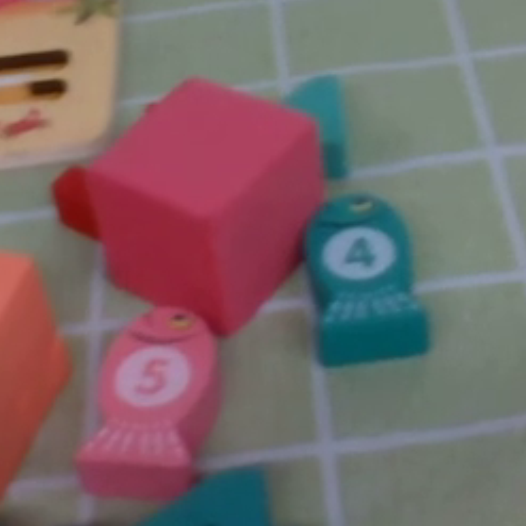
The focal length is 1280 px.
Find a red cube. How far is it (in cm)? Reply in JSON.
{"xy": [207, 201], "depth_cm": 26.3}
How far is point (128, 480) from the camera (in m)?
0.252
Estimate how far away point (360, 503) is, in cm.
24.9
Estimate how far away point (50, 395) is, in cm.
27.2
